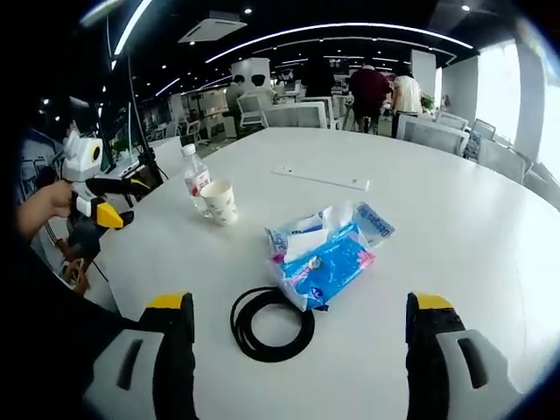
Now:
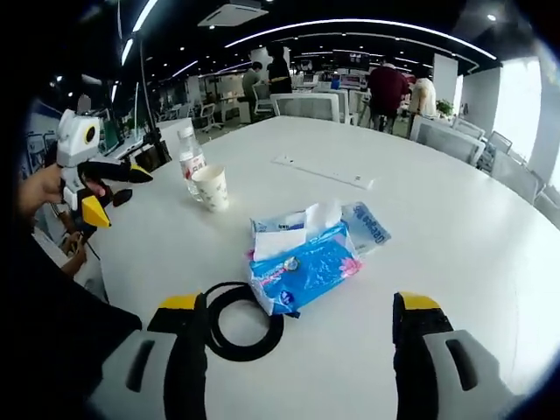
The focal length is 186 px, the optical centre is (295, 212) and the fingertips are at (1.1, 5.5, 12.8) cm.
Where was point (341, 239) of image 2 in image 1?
[354, 235]
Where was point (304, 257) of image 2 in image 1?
[324, 255]
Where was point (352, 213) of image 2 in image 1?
[356, 212]
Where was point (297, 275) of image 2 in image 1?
[322, 271]
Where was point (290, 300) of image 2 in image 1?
[319, 294]
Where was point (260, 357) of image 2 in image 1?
[293, 356]
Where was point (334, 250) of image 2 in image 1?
[350, 246]
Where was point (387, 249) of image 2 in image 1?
[393, 241]
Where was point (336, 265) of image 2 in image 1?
[354, 258]
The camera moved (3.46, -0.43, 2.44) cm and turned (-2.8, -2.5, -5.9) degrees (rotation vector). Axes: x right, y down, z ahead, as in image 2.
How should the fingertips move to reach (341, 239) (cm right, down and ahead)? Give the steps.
In image 1: (354, 235)
Lens distortion: too large to triangulate
Depth by eye ≈ 23.4 cm
Right of the camera = (x - centre x) · depth / focal length = (341 - 295) · 23.4 / 186 = 5.8 cm
Down from the camera = (y - centre y) · depth / focal length = (239 - 212) · 23.4 / 186 = 3.4 cm
Offset = (right, down, depth) - fingertips = (5.8, 3.4, 23.4) - (1.1, 5.5, 12.8) = (4.7, -2.1, 10.6) cm
Between the fingers? no
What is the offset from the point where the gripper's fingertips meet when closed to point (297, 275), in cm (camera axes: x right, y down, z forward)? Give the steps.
In image 1: (322, 271)
Lens distortion: small
Without the rotation = (322, 271) rotated by (2.8, 2.5, 5.9) degrees = (324, 264)
Disparity in x = 324 - 297 = 27 px
Pixels from centre = 324 - 295 = 29 px
Depth = (focal length · move right - pixels from centre · move ahead) / disparity = (186 · 3.46 - 29 · 2.44) / 27 = (643.56 - 70.76) / 27 = 572.8 / 27 = 21.2 cm
Right of the camera ≈ 0.2 cm
Down from the camera ≈ 7.5 cm
Offset = (right, down, depth) - fingertips = (0.2, 7.5, 21.2) - (1.1, 5.5, 12.8) = (-0.9, 2.0, 8.4) cm
Between the fingers? no
